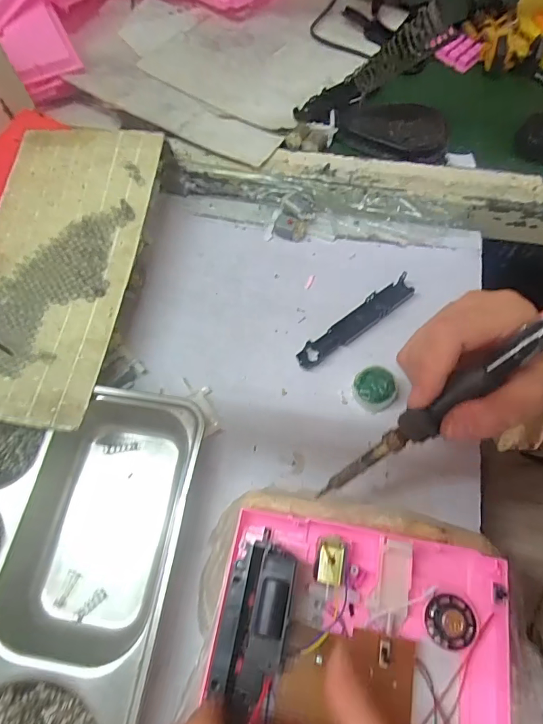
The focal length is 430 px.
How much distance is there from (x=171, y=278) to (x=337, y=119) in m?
0.253

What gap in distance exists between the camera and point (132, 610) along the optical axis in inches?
11.27

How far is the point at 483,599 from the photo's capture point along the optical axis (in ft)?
0.817

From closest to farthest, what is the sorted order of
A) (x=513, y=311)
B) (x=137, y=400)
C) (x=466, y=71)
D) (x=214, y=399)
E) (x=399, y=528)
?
(x=513, y=311) < (x=399, y=528) < (x=137, y=400) < (x=214, y=399) < (x=466, y=71)

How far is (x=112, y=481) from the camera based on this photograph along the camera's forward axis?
0.325 metres

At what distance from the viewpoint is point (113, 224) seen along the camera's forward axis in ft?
1.177

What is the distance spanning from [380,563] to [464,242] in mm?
295

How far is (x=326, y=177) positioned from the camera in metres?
0.418

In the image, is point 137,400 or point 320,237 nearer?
point 137,400

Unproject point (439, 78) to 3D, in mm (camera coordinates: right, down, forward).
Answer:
(197, -332, 494)

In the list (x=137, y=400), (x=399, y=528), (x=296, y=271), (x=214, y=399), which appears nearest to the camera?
(x=399, y=528)

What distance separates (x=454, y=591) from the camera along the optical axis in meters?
0.253

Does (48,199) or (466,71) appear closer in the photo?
(48,199)

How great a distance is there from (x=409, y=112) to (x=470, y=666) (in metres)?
0.484

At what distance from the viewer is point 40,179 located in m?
0.383

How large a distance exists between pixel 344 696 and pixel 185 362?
248 millimetres

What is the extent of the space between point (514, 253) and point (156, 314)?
0.374m

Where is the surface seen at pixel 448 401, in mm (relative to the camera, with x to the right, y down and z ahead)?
(95, 21, 228)

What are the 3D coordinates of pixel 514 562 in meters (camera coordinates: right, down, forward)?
(0.203, 0.168, 0.356)

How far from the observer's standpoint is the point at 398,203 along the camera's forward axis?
40.4 centimetres

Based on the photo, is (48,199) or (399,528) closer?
(399,528)

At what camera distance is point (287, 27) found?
529 mm

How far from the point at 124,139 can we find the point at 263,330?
8.25 inches
